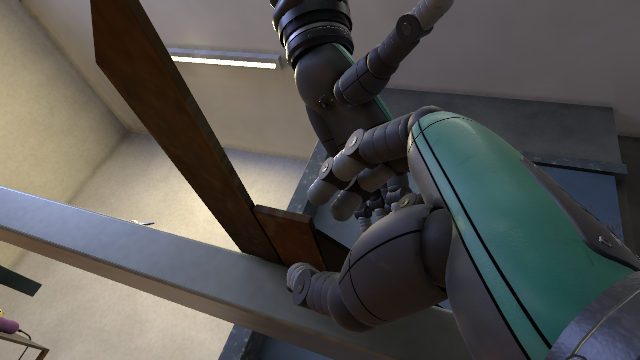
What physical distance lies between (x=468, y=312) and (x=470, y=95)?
210.4 centimetres

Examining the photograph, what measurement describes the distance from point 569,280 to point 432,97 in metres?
2.08

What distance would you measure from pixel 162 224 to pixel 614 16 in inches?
119.86

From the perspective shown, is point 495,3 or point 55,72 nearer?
point 495,3

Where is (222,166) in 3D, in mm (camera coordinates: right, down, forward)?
(-45, -6, 162)

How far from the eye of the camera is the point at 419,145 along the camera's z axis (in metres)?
0.12

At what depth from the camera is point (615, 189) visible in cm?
141.7

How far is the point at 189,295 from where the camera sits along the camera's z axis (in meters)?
0.26

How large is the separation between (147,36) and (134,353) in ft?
8.89

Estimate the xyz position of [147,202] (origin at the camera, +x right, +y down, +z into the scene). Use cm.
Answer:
(-148.7, 19.4, 303.4)

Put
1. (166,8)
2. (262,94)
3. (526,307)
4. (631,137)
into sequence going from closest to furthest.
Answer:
(526,307) → (631,137) → (166,8) → (262,94)

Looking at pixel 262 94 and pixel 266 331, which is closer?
pixel 266 331

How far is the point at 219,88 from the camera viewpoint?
263.2 cm

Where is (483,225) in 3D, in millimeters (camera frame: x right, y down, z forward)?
(39, 11, 83)

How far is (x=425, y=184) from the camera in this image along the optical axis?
0.361 ft

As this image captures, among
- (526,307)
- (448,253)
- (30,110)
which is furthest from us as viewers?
(30,110)

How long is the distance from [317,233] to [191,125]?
85 millimetres

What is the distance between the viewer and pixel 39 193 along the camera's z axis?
116.22 inches

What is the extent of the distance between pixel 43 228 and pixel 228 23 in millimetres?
2093

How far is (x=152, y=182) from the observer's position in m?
3.17

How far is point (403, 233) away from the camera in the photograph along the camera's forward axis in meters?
0.10

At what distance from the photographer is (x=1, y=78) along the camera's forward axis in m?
2.57

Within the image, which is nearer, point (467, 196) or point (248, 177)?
point (467, 196)
